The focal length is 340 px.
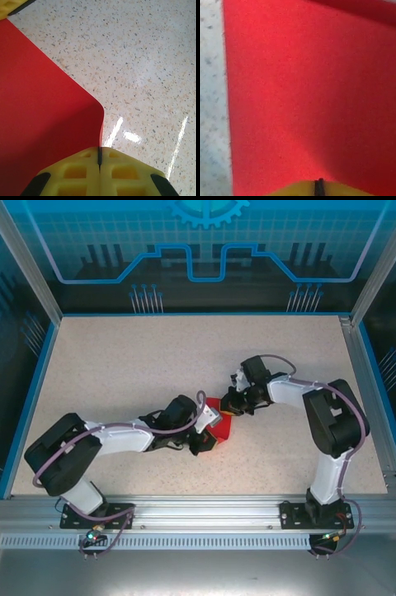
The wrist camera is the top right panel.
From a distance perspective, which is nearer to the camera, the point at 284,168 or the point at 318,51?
the point at 318,51

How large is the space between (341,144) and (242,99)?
0.154ft

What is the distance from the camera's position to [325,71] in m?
0.092

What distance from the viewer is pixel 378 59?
7.9 cm

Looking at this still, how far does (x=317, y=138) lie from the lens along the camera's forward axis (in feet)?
0.339

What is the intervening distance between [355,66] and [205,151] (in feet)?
0.424

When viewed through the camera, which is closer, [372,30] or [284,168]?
[372,30]

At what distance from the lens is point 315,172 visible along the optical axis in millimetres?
110

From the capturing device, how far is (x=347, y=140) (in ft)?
0.309

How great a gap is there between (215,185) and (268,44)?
117 mm

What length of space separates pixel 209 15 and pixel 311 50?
0.066m

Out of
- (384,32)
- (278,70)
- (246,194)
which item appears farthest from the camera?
(246,194)

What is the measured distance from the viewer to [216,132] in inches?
6.82

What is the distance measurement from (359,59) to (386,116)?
0.015m

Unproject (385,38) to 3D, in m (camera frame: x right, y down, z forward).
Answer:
(0.020, -0.013, 0.076)

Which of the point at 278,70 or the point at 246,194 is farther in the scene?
the point at 246,194

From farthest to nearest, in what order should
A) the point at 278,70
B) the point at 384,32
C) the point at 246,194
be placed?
the point at 246,194, the point at 278,70, the point at 384,32

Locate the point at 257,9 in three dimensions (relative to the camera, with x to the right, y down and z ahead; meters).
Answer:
(-0.013, -0.028, 0.105)

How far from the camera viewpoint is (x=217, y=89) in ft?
0.515

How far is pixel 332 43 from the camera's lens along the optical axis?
3.44 inches

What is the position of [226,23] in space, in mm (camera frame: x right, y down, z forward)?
(-25, -26, 119)

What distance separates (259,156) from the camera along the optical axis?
13.2 cm
